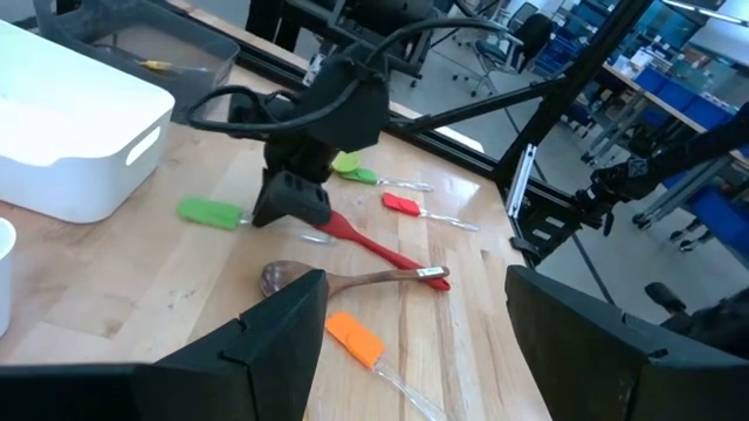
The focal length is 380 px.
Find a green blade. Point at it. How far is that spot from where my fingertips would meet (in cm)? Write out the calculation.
Where the fingertips would meet: pixel (412, 280), depth ≈ 11.0 cm
Green blade: pixel (211, 213), depth ≈ 39.5 cm
Forward = object depth − fingertip depth = 39.5 − 11.0 = 28.5 cm
Right of the fingertips ≈ -18.4 cm
Down from the fingertips ≈ -2.0 cm
Total distance = √(forward² + right² + down²) = √(28.5² + (-18.4)² + (-2.0)²) = 34.0 cm
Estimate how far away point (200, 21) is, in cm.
69.2
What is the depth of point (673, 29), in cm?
399.6
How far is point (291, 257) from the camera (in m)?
0.400
